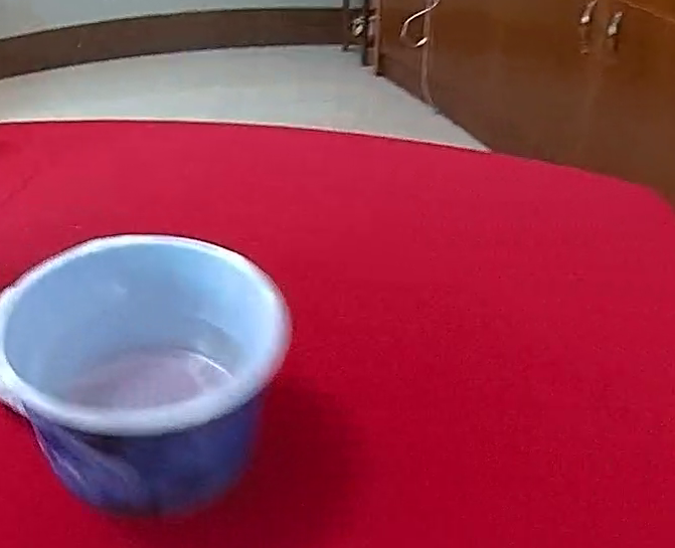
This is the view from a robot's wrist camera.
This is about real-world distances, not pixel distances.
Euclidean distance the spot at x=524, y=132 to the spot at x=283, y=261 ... 145 centimeters
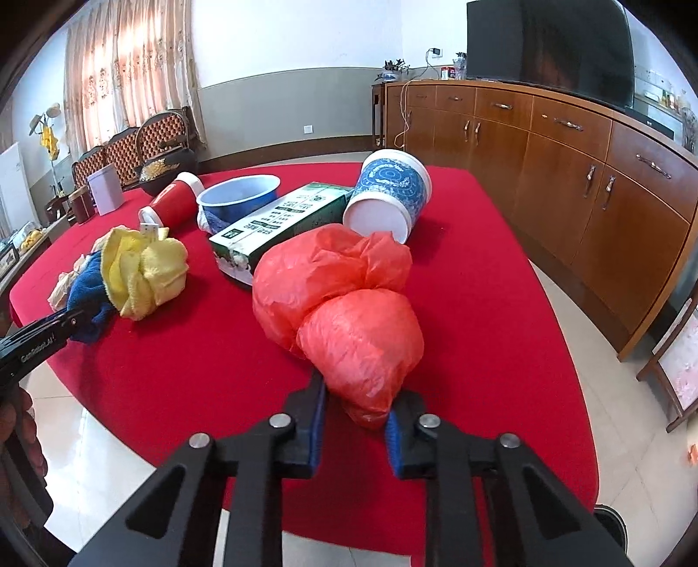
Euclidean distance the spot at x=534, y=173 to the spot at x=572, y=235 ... 31 centimeters
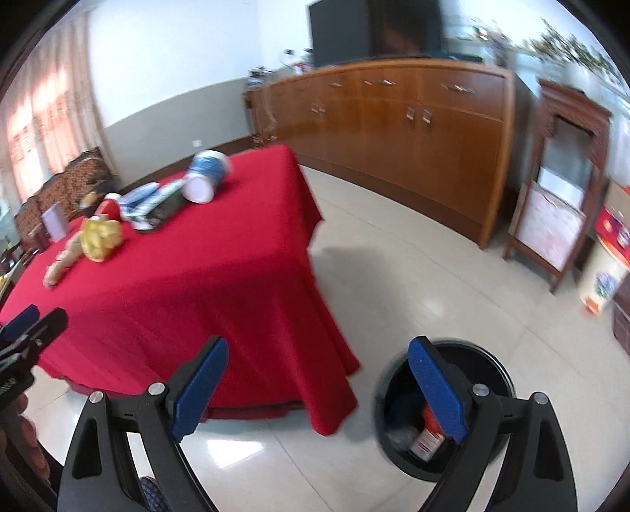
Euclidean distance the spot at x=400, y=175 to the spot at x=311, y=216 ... 65 centimeters
